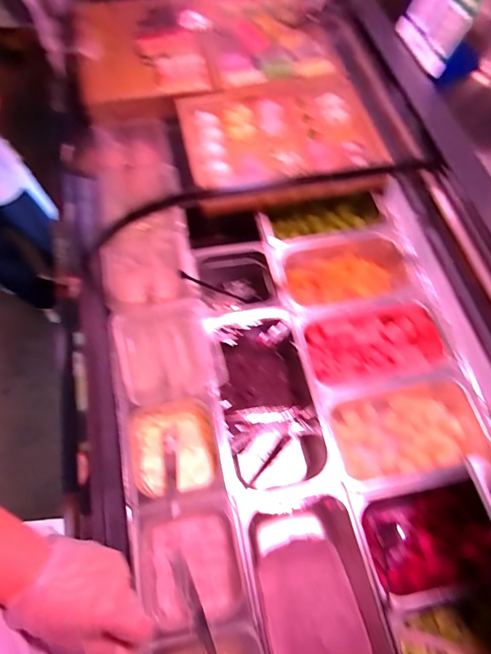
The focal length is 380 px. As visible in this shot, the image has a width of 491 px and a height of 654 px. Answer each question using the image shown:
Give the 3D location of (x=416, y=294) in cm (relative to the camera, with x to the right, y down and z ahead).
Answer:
(32.4, -5.4, 74.1)

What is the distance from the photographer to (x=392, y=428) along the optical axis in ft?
2.25

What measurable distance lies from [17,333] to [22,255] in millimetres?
625

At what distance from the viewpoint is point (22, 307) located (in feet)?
6.04

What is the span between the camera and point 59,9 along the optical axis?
1200 mm

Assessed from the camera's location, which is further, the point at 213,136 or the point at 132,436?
the point at 213,136

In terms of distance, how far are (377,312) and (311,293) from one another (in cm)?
15.9

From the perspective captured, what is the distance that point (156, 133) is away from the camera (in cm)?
96.8

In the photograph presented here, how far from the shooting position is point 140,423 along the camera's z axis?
0.63 metres

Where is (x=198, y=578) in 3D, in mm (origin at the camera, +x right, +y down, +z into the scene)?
(-72, 387, 536)

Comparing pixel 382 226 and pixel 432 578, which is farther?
pixel 382 226

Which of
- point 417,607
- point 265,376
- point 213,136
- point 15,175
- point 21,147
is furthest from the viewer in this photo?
point 21,147

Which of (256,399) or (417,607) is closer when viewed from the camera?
(417,607)

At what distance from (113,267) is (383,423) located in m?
0.63

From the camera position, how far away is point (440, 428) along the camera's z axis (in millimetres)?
651

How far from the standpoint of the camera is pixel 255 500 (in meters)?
0.55

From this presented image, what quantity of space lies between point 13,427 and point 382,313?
1.57 m

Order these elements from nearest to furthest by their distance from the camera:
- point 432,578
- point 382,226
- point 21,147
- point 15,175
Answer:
point 432,578 < point 382,226 < point 15,175 < point 21,147

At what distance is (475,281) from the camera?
0.74 meters

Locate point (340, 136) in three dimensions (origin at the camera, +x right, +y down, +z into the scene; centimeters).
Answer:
(21.6, -42.2, 93.6)

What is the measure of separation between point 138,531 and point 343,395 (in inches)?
15.58

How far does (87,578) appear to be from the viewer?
0.33 metres

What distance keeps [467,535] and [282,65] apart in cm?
108.9
